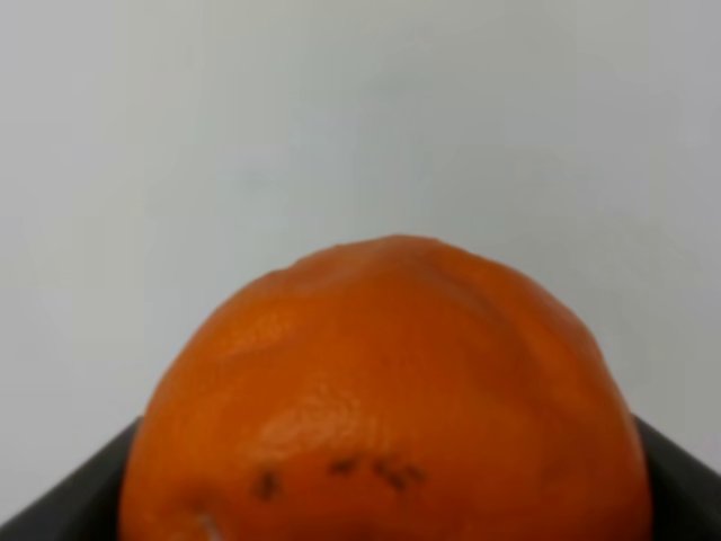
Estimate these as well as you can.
measured depth of pixel (x=73, y=157): 229 mm.
depth of pixel (x=33, y=463): 253 mm.
pixel (x=140, y=405) camera distance: 250 mm.
